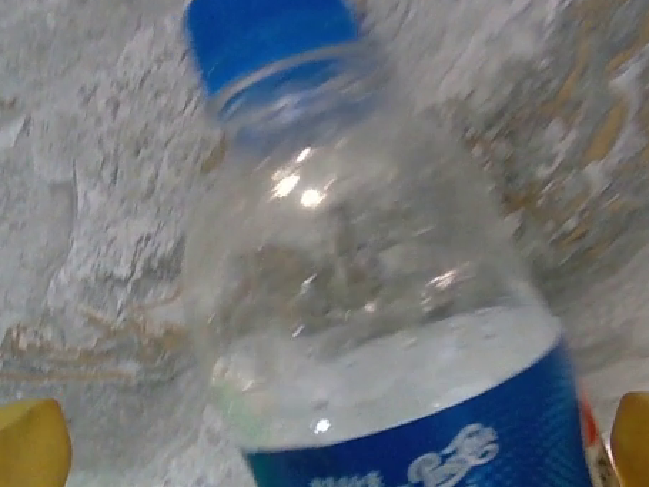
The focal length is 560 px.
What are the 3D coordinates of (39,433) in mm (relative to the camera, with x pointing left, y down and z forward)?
(45, 30, 89)

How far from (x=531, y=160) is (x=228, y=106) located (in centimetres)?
6.7

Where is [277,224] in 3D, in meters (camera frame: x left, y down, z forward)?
(0.011, -0.004, 0.127)

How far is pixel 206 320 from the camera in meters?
0.136

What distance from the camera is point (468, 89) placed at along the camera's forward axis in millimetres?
114

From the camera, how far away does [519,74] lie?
0.366 ft

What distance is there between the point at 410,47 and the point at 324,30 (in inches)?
0.73

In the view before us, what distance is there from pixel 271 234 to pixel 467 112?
0.166ft

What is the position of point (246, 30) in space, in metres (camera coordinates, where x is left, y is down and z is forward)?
(0.017, -0.046, 0.118)

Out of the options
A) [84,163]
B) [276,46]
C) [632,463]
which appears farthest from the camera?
[84,163]

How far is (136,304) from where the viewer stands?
5.52 inches

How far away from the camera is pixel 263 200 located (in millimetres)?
127

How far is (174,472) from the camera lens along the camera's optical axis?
0.145 metres

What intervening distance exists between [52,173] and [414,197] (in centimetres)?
9.1

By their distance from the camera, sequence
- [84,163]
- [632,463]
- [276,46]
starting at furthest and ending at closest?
[84,163] > [276,46] > [632,463]

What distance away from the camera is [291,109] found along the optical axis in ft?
0.394

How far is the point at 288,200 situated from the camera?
0.124 m

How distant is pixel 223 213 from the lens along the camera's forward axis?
0.131 m

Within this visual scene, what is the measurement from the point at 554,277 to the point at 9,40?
0.465 ft

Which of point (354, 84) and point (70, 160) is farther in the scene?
point (70, 160)

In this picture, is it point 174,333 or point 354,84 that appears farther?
point 174,333

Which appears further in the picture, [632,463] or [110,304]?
[110,304]

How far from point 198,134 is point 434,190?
0.184 ft
